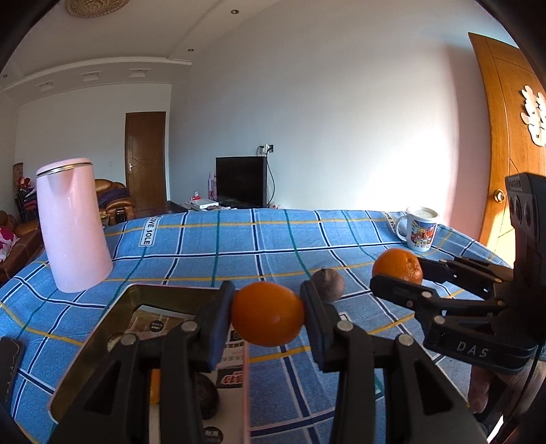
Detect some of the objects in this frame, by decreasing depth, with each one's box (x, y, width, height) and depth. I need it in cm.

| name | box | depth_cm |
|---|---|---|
| brown wooden door | [125, 112, 41, 101] | 337.2 |
| brown leather sofa | [95, 179, 41, 47] | 268.0 |
| black television | [216, 156, 51, 52] | 183.5 |
| white printed mug | [396, 206, 43, 46] | 40.1 |
| dark round fruit | [311, 268, 34, 35] | 25.3 |
| dark round fruit | [195, 372, 24, 48] | 12.2 |

